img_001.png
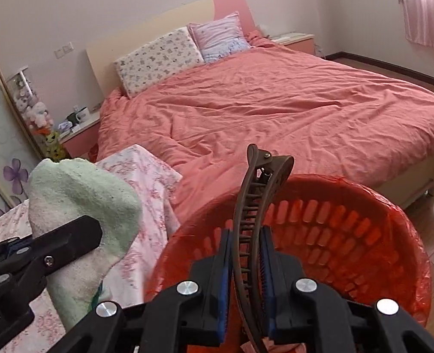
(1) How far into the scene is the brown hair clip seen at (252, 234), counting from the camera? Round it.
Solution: 0.11 metres
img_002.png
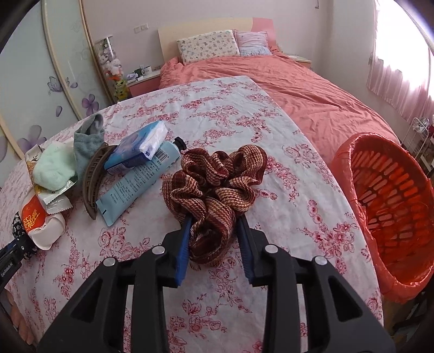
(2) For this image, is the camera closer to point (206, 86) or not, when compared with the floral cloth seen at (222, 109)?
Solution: no
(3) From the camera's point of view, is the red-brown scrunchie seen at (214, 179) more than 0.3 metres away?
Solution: no
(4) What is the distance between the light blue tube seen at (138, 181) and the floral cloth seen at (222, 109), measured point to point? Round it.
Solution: 0.17 metres
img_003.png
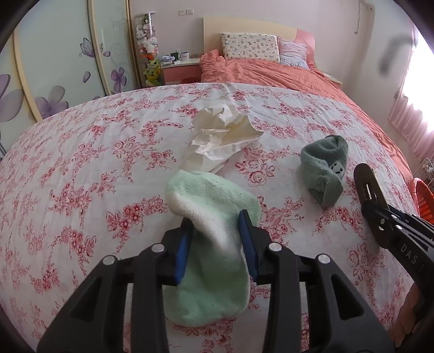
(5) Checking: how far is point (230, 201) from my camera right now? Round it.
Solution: 0.11 metres
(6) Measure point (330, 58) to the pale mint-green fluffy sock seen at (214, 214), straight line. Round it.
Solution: 2.97 metres
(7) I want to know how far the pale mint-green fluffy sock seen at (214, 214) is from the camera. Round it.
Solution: 0.10 metres
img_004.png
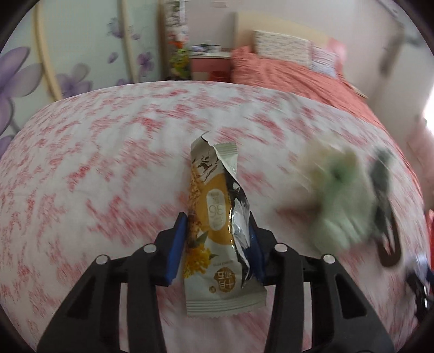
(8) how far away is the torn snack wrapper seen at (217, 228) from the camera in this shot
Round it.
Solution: 0.09 metres
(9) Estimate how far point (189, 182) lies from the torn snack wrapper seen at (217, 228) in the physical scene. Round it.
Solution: 0.07 metres
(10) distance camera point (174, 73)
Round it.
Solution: 1.67 metres
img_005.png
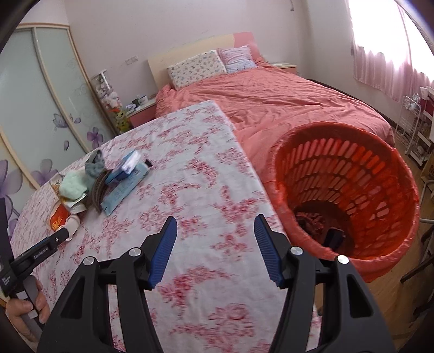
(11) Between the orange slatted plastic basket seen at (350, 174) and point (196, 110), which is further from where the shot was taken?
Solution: point (196, 110)
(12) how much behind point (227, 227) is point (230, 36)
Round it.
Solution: 1.47 metres
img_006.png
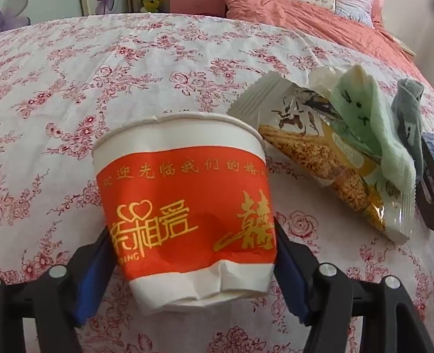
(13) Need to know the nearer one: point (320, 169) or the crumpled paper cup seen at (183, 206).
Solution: the crumpled paper cup seen at (183, 206)
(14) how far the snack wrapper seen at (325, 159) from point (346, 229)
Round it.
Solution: 0.05 metres
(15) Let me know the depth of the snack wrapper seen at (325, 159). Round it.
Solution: 0.13 metres
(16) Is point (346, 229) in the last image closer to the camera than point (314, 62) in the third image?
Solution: yes
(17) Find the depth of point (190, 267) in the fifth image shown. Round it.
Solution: 0.14 metres
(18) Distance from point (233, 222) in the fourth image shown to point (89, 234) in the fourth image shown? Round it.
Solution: 0.13 metres
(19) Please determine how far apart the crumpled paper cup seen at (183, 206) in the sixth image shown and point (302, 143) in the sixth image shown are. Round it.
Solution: 0.08 metres
